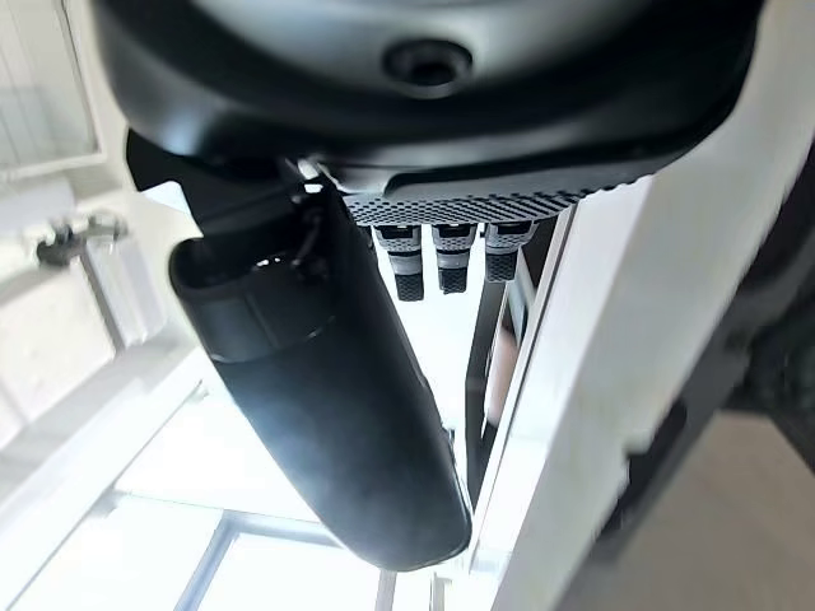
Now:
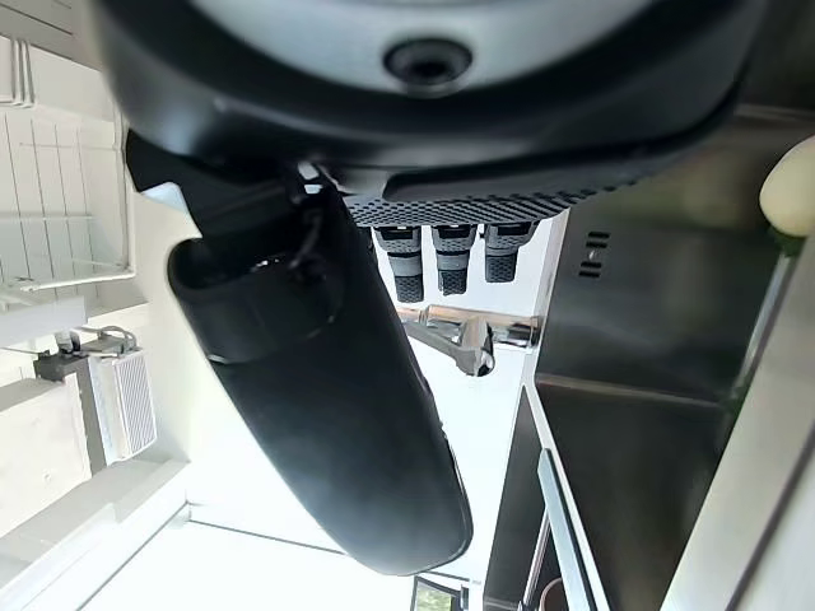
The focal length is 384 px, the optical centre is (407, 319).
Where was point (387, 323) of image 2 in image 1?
on the gripper
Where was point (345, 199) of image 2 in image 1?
on the gripper
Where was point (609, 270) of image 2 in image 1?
hidden
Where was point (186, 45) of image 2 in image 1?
on the gripper
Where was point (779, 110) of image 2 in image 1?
out of view
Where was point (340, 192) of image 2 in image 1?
on the gripper
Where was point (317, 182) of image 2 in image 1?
on the gripper
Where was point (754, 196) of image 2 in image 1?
hidden
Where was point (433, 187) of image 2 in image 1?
on the gripper
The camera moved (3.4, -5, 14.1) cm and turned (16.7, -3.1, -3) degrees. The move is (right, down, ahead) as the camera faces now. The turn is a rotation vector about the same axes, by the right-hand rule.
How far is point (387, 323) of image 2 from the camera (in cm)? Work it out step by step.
Same point in image 1: it moves with the camera, so can't triangulate
Estimated depth ≈ 6.6 cm
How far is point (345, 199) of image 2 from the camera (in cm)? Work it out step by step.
Same point in image 1: it moves with the camera, so can't triangulate
Estimated depth ≈ 7.0 cm
